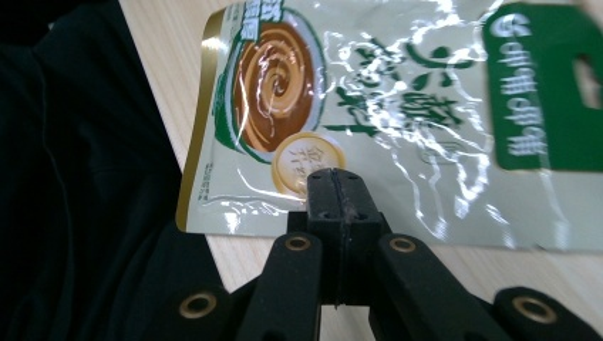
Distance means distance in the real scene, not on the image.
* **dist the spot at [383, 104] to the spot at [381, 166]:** 3 centimetres.
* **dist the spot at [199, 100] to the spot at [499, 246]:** 14 centimetres.
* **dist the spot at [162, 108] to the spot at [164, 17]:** 7 centimetres.
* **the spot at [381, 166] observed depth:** 12 centimetres.
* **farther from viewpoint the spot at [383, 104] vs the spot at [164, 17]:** The spot at [164, 17].
